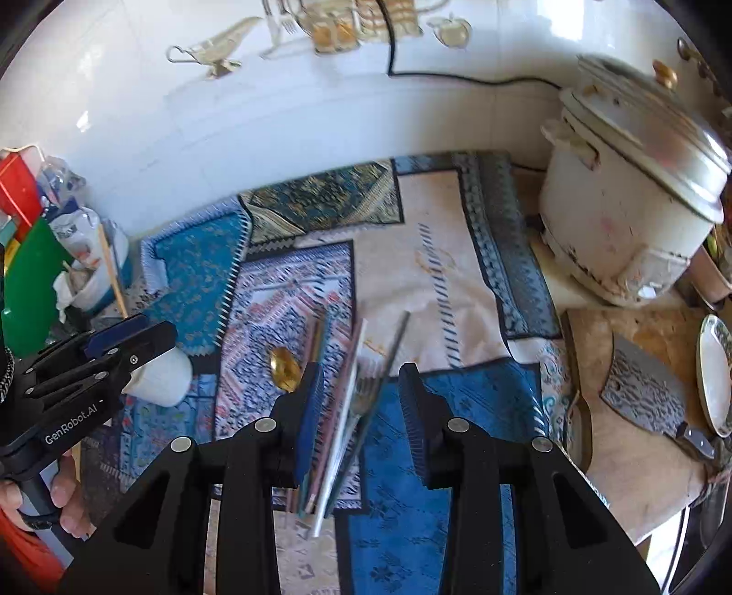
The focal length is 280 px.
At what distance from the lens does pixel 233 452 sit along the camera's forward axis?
2.48 inches

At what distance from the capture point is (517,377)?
23.9 cm

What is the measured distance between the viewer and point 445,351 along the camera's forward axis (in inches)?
11.19

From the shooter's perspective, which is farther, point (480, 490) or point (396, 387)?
point (396, 387)

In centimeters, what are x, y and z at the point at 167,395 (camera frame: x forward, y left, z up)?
(27.5, 23.1, -11.3)

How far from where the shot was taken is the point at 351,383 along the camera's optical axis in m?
0.281

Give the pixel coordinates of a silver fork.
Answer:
(366, 389)

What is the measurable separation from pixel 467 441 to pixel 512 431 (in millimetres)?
216

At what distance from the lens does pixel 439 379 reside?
0.269 meters

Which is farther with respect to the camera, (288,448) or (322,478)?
(322,478)

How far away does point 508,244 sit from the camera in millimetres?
342

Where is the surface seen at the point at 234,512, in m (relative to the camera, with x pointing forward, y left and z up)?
(0.045, 0.027, -0.046)

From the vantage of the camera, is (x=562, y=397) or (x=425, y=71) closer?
(x=562, y=397)

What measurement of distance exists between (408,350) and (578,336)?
20.1 cm

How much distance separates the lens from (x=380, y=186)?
0.394 m

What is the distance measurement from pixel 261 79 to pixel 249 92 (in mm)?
25

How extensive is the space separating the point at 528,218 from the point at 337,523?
0.426 metres

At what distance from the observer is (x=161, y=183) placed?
0.363 m
